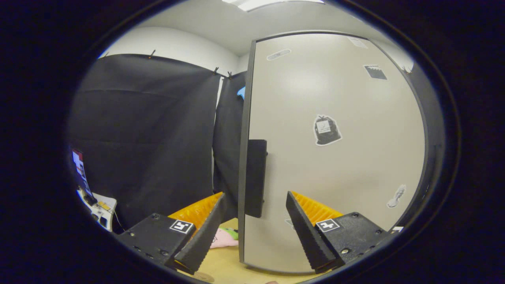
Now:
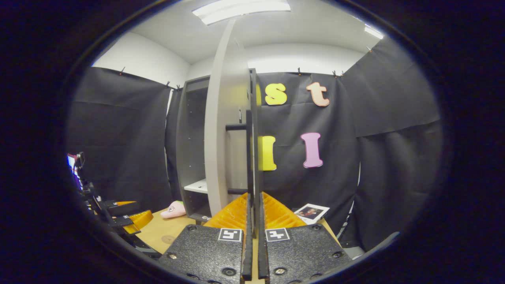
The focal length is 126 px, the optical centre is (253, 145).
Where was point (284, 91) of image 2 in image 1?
hidden
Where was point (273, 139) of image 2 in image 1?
hidden
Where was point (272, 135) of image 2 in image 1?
hidden
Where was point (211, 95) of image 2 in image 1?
moved
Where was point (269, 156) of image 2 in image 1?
hidden
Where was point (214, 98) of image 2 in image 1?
moved
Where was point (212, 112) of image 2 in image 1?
moved
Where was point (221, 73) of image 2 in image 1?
moved
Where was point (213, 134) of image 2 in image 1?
moved
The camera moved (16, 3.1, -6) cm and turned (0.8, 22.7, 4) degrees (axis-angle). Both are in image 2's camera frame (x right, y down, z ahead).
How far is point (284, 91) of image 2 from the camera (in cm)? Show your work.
Match in image 1: hidden, so can't triangulate
Estimated depth ~ 97.9 cm
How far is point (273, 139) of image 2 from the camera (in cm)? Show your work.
Match in image 1: hidden, so can't triangulate
Estimated depth ~ 95.9 cm
